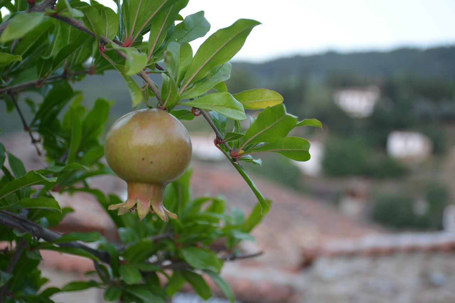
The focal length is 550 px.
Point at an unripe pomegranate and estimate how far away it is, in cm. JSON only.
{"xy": [147, 158], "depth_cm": 38.7}
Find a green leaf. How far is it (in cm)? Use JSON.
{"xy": [218, 50], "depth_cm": 40.4}
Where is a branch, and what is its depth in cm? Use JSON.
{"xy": [106, 42], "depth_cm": 40.5}
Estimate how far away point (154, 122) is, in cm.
39.1
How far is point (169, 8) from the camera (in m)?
0.404
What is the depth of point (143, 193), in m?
0.406
